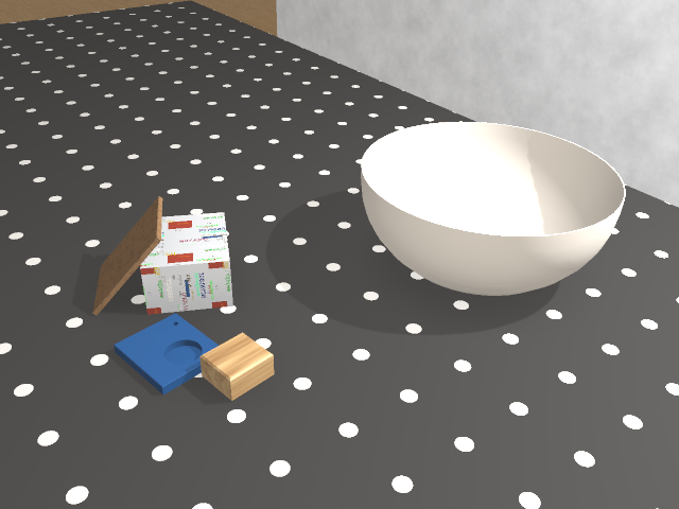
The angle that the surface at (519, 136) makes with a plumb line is 2 degrees.
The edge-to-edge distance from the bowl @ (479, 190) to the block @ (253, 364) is 14 centimeters.
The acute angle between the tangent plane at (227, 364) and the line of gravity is 90 degrees.
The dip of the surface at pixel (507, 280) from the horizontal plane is 65 degrees.
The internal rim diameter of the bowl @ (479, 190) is 23 centimeters.
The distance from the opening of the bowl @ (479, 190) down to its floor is 9 centimeters.
